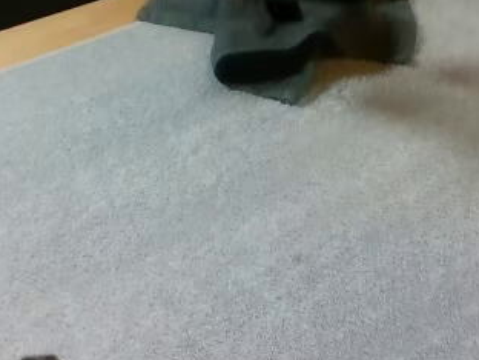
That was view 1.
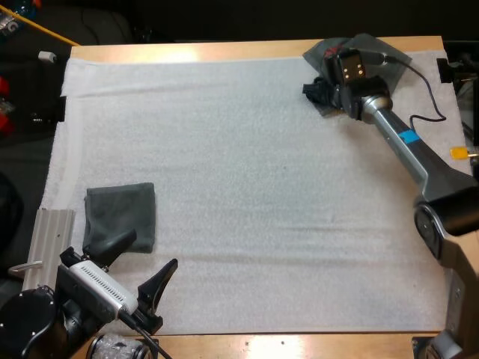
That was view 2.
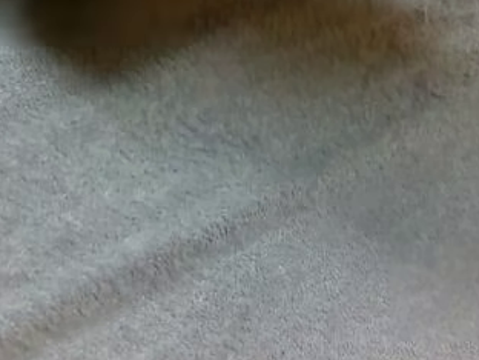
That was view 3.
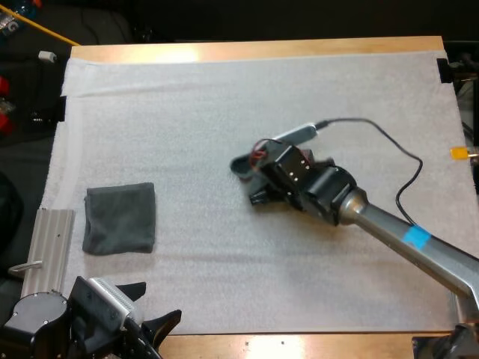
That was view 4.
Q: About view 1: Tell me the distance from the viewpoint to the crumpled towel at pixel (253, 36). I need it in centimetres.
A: Around 64.1 cm.
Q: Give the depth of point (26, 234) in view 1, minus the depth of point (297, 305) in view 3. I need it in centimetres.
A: 9.8 cm.
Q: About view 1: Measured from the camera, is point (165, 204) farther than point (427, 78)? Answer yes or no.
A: No.
